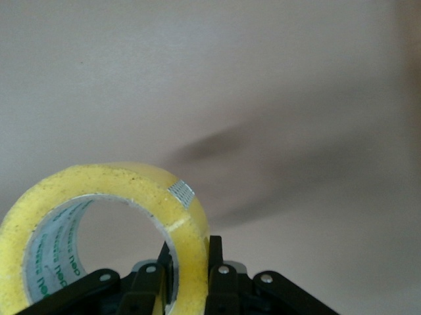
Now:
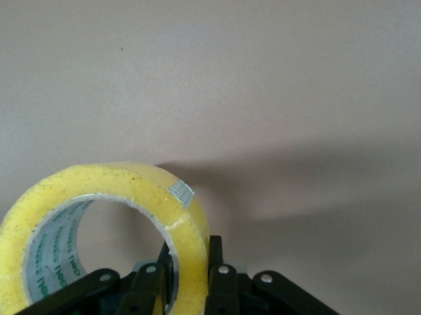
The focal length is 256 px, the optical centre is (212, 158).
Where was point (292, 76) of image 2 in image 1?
[213, 67]
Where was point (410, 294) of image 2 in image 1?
[319, 212]
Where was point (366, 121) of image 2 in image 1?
[273, 94]
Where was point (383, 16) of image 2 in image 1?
[273, 11]
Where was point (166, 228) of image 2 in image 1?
moved
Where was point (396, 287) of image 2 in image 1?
[310, 208]
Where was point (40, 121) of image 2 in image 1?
[35, 127]
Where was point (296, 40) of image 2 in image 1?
[211, 39]
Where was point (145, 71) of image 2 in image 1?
[103, 79]
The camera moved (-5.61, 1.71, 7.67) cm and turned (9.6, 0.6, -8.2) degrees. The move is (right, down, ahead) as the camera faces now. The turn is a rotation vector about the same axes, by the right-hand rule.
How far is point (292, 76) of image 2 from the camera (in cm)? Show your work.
Match in image 1: (213, 67)
Lens distortion: small
Without the rotation = (213, 67) rotated by (-9.6, -0.6, 8.2) degrees = (220, 114)
Parallax in x = 220 - 292 = -72 px
Pixels from centre = 220 - 212 = 8 px
Depth = (focal length * move right - pixels from centre * move ahead) / parallax = (256 * (-5.61) - 8 * 7.67) / (-72) = (-1436.16 - 61.36) / (-72) = -1497.52 / (-72) = 20.8 cm
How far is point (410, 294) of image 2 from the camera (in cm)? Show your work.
Match in image 1: (319, 212)
Lens distortion: small
Without the rotation = (319, 212) rotated by (-9.6, -0.6, 8.2) degrees = (309, 274)
Parallax in x = 309 - 410 = -101 px
Pixels from centre = 309 - 212 = 97 px
Depth = (focal length * move right - pixels from centre * move ahead) / parallax = (256 * (-5.61) - 97 * 7.67) / (-101) = (-1436.16 - 743.99) / (-101) = -2180.15 / (-101) = 21.6 cm
